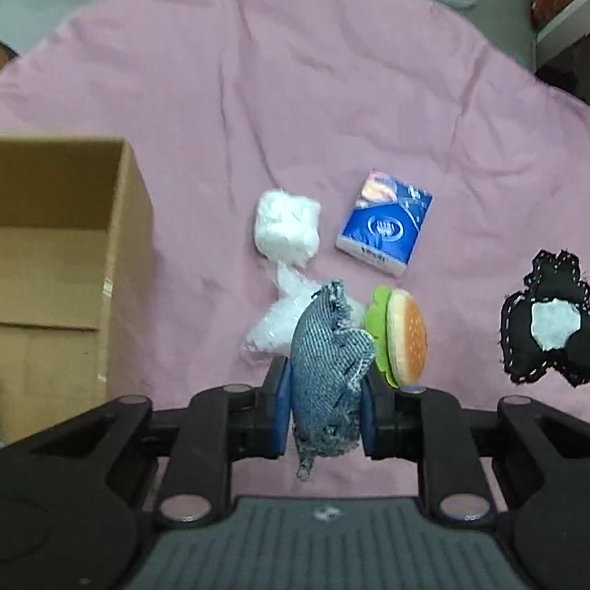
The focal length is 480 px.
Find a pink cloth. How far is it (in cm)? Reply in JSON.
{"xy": [250, 68], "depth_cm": 38.7}
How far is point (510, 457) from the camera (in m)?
0.083
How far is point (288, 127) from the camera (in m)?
0.370
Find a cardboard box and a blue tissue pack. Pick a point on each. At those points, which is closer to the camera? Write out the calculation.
Cardboard box: at (8, 253), depth ≈ 26.1 cm
Blue tissue pack: at (385, 221), depth ≈ 33.3 cm
Comparison: 26.1 < 33.3
Answer: cardboard box
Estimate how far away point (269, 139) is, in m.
0.358
